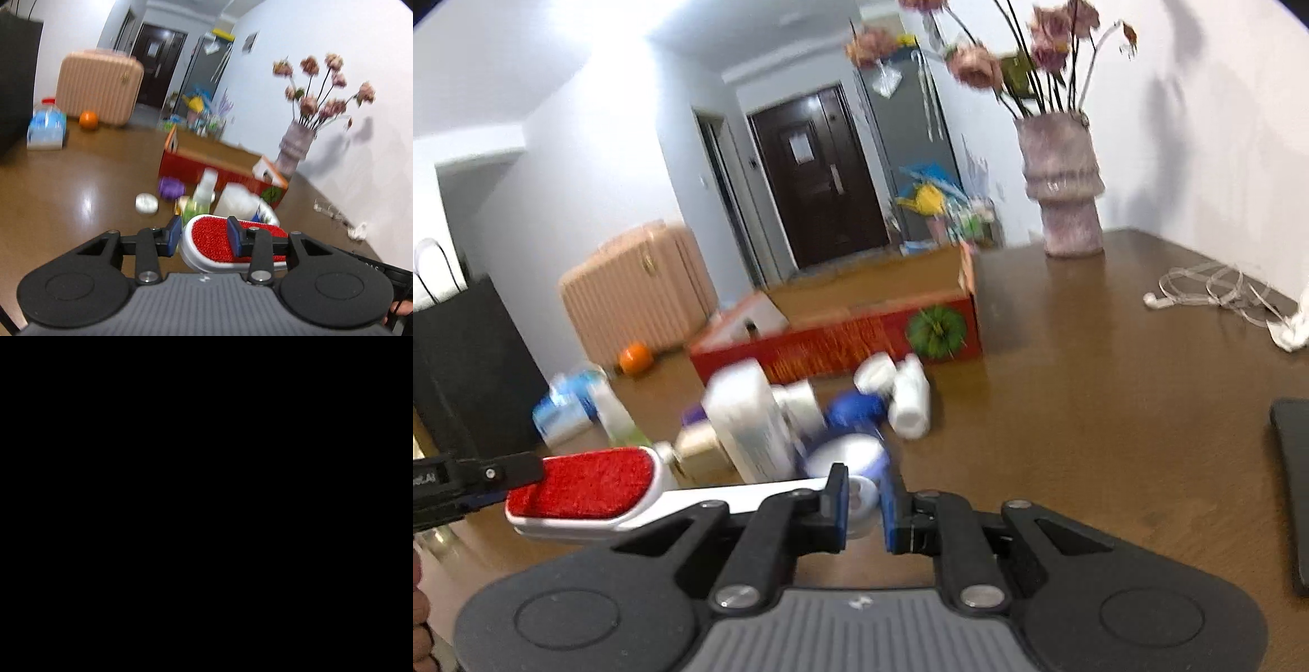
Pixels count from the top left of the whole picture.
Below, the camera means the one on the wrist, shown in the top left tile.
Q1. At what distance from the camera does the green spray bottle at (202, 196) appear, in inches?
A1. 10 in

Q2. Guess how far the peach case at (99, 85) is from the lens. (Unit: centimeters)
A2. 52 cm

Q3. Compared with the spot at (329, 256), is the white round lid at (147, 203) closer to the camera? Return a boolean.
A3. false

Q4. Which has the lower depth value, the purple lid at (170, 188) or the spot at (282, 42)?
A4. the purple lid at (170, 188)

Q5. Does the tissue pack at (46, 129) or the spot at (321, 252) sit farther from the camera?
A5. the tissue pack at (46, 129)

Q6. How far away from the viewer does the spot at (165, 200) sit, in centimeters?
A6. 37 cm

